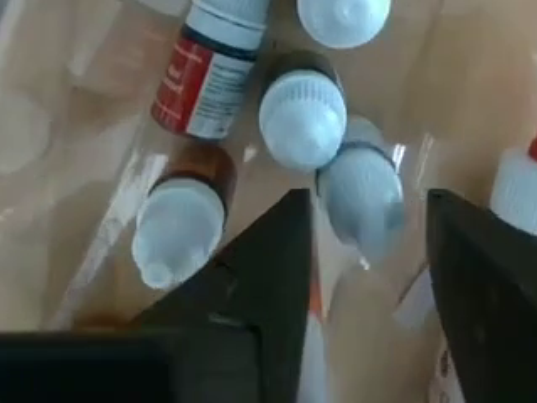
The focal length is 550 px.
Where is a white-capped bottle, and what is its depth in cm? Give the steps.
Location: (362, 186)
Opposite edges: (324, 207), (398, 174)
Size in the image = √((398 − 324)² + (207 − 174)²) = 81 px
True size ≈ 1.7 cm
Depth = focal length × true size ÷ size in the image = 550 × 1.7 ÷ 81 = 11.5 cm
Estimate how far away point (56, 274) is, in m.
0.155
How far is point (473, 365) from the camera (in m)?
0.086
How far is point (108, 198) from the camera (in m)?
0.149
